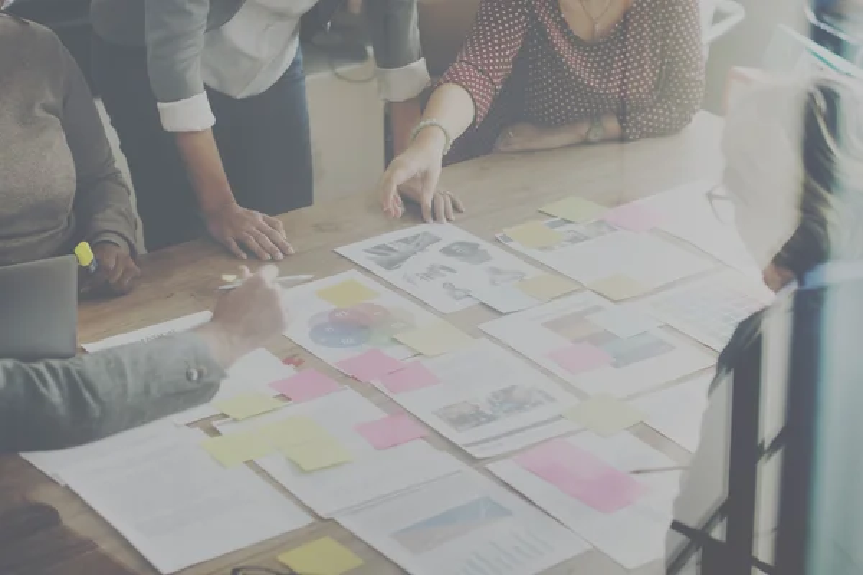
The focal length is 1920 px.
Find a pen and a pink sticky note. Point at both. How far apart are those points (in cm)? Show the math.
Pen: at (278, 281), depth ~ 252.0 cm
Pink sticky note: at (581, 476), depth ~ 211.6 cm
Difference in the image plane ~ 42.7 cm
Depth difference = 252.0 - 211.6 = 40.4 cm
Total distance = sqrt(difference in the image plane**2 + depth difference**2) = sqrt(42.7**2 + 40.4**2) = 58.8 cm
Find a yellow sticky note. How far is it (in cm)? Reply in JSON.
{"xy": [604, 414], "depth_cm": 222.1}
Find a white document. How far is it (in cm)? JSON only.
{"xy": [354, 473], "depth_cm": 211.3}
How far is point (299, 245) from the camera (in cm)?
262.0
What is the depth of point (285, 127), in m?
3.07
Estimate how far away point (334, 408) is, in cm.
222.5
